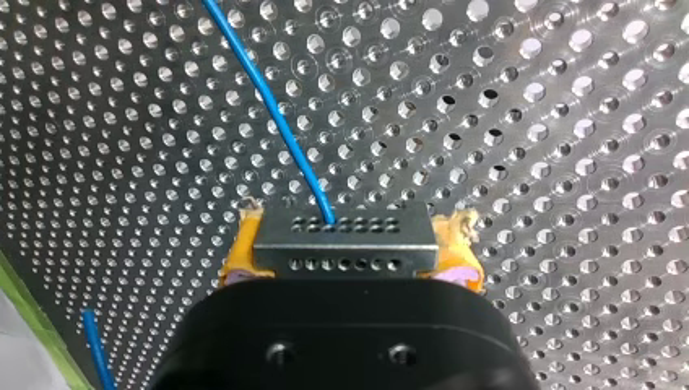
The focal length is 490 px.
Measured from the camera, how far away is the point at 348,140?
0.273 m

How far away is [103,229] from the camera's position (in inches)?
15.64

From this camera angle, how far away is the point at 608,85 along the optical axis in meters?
0.213

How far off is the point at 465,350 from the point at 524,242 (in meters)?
0.210

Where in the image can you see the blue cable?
[273,109]

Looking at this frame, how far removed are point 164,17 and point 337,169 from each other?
0.418 feet

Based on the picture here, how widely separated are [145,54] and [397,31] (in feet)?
0.507

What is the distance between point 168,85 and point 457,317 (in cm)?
26.6

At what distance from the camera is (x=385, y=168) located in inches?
10.76

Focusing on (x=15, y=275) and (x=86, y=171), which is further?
(x=15, y=275)

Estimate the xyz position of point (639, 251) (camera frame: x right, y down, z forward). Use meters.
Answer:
(0.149, 0.022, 0.250)

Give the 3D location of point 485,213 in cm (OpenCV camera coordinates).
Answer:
(7.5, 0.3, 26.7)

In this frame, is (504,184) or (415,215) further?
(504,184)

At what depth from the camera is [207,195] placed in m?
0.336

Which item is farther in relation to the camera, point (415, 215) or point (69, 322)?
point (69, 322)

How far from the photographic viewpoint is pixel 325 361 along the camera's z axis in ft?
0.237

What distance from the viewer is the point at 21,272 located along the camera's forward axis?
1.581ft

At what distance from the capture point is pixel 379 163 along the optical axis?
27.3 cm
